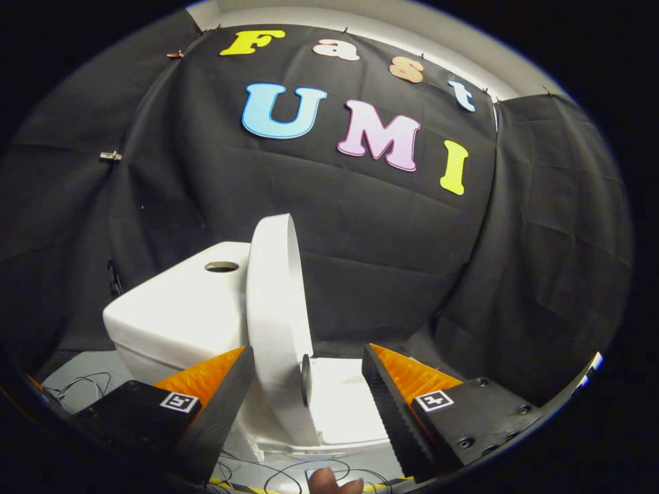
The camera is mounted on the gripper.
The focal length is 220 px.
Prompt: Would the white tank at pixel (175,315) be more than 20 cm from the camera in this shot? Reply YES or NO.
Response: NO

Prompt: What's the depth to the spot at pixel (279,151)? Give it in cm.
Response: 71.6 cm

Prompt: Does the spot at pixel (292,163) fall at a range of less than 57 cm from the camera? Reply YES or NO.
Response: NO

Prompt: Depth check: which is nearer the camera, the spot at pixel (329,309) or the spot at pixel (413,405)?
Response: the spot at pixel (413,405)

Prompt: What's the camera depth reading for the spot at pixel (375,243)? Give it in cm.
Response: 86.4 cm

Prompt: If I'm looking through this camera, how far away is the spot at pixel (255,144)? Give it in cm.
Response: 69.5 cm

Prompt: How far away does the spot at pixel (221,205) sit from the point where this was shot? Give it in cm.
Response: 71.3 cm

Prompt: Estimate the true distance between the white tank at pixel (175,315) and the spot at pixel (292,163). Give it in cm.
Response: 72.4 cm

